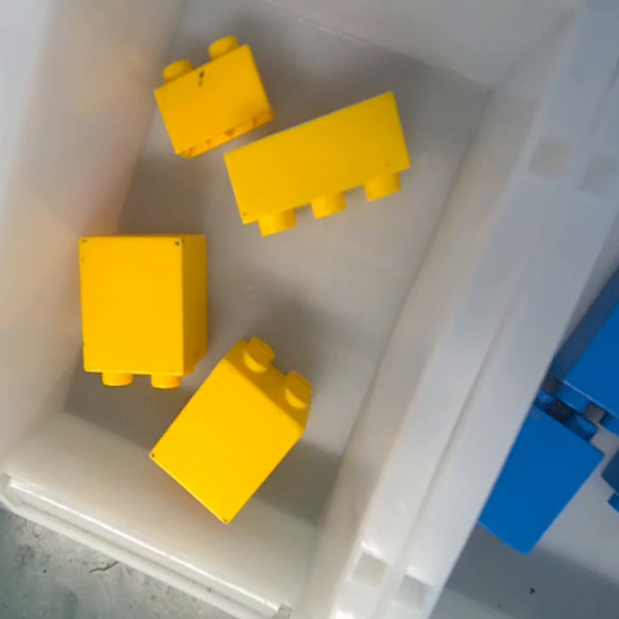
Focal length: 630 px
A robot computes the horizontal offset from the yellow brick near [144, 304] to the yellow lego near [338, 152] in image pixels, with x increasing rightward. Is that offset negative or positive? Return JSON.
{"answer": "positive"}
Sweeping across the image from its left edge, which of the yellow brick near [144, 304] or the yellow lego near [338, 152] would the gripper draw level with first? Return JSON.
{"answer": "the yellow brick"}
